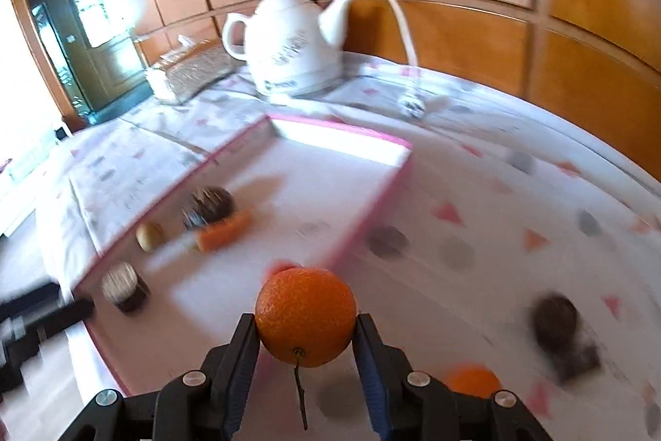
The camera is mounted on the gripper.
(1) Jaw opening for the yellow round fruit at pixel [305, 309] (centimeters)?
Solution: 4 cm
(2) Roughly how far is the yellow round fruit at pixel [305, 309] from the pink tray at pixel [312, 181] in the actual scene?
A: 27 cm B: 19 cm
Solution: B: 19 cm
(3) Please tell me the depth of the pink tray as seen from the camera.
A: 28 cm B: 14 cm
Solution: A: 28 cm
